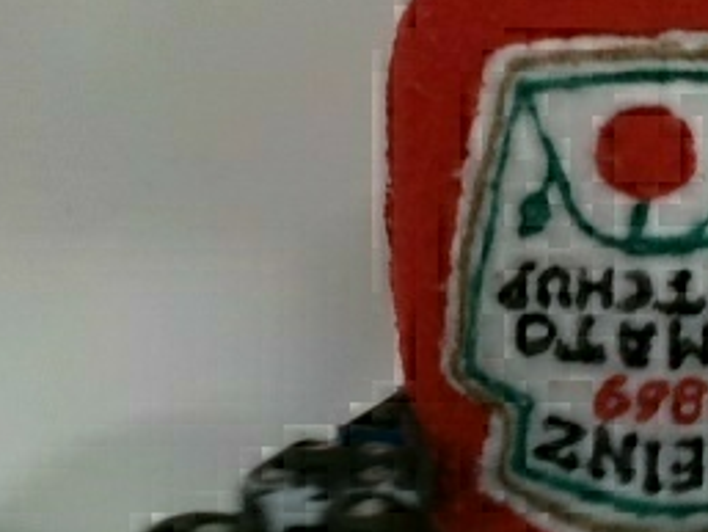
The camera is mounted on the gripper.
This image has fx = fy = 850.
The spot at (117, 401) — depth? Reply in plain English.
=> The spot at (117, 401) has a depth from the camera of 0.215 m.
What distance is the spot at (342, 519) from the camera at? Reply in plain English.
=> The camera is separated from the spot at (342, 519) by 0.105 m.
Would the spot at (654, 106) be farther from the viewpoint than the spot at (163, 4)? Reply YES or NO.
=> NO
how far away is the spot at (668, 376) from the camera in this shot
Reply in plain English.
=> The spot at (668, 376) is at a depth of 0.123 m.
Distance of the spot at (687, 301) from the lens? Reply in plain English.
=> The distance between the lens and the spot at (687, 301) is 0.122 m.
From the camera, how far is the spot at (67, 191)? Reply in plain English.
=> The scene depth at the spot at (67, 191) is 0.224 m.
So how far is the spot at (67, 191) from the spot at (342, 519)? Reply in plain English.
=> The real-world distance between the spot at (67, 191) and the spot at (342, 519) is approximately 0.148 m.
